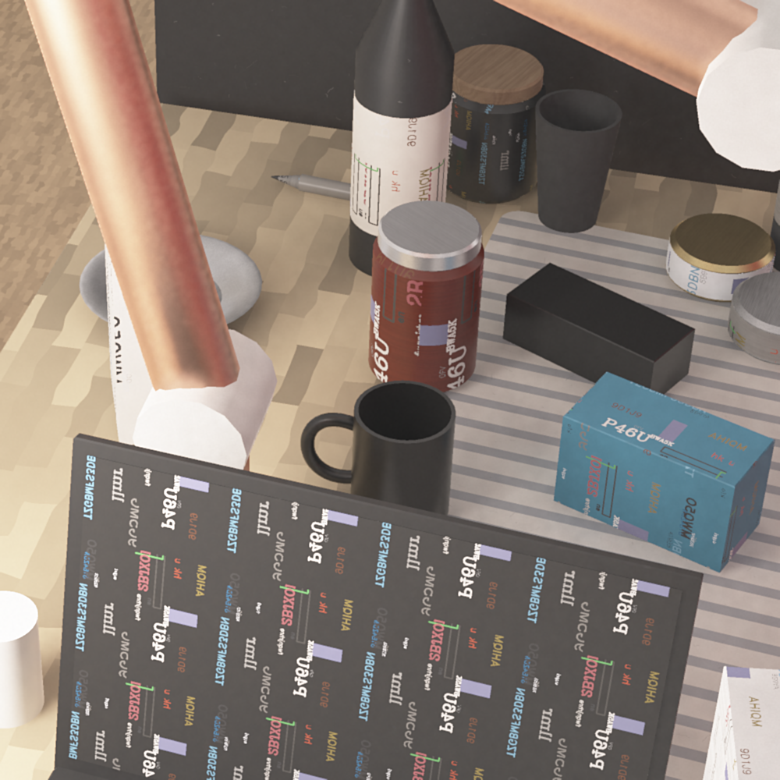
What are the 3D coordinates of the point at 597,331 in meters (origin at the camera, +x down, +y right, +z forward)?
(-0.044, 0.155, 1.637)

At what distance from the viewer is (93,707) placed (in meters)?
1.293

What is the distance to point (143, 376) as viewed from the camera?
5.071 ft

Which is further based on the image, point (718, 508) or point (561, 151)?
point (561, 151)

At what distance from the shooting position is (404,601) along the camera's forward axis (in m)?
1.210

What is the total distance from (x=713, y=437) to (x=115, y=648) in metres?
0.450

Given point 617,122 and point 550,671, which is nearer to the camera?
point 550,671

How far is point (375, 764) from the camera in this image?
1.254 m

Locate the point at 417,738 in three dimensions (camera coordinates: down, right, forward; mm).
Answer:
(197, 16, 1240)

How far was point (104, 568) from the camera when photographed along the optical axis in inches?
49.44

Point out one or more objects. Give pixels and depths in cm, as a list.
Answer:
- cup (573,156): 176.9 cm

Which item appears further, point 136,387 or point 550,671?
point 136,387

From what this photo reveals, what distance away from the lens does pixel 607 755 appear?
1211 millimetres

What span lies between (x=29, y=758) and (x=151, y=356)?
0.258 m

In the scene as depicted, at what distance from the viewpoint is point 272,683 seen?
1.253 metres

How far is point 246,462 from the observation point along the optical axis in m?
1.376

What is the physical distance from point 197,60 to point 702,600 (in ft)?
2.559

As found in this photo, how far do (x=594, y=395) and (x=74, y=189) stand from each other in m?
2.039
